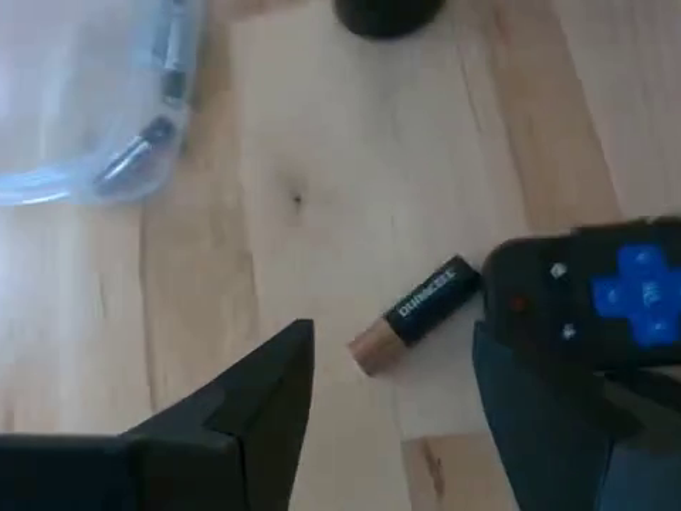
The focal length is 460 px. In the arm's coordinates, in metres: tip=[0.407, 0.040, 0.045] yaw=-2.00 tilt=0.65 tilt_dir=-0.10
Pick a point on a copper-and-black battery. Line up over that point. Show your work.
Copper-and-black battery: at (414, 312)
Spot straight below the gripper: (416, 347)
Offset right in the picture: about 0.000 m
Offset up in the picture: about 0.010 m
Picture right, in the arm's axes = (cos(yaw), sin(yaw)) = (cos(-2.00), sin(-2.00)) = (-0.416, -0.909)
Picture up, in the arm's axes = (-sin(yaw), cos(yaw)) = (0.909, -0.416)
Move = offset right * picture right + offset up * picture up = 0.000 * (-0.416, -0.909) + 0.010 * (0.909, -0.416) = (0.009, -0.004) m
Goal = tip + move = (0.407, 0.040) + (0.009, -0.004) = (0.416, 0.036) m
Distance to move = sqrt(0.009^2 + (-0.004)^2) = 0.010 m
Already lined up (within 0.02 m)? 0.010 < 0.02, so yes
